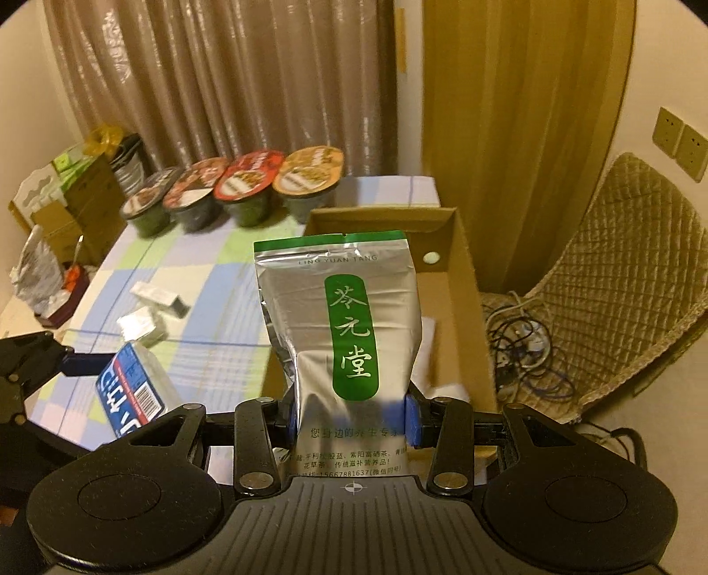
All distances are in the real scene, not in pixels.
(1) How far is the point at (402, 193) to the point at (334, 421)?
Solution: Roughly 683 mm
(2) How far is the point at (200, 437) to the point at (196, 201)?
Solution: Roughly 660 mm
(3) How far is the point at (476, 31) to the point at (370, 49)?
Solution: Roughly 999 mm
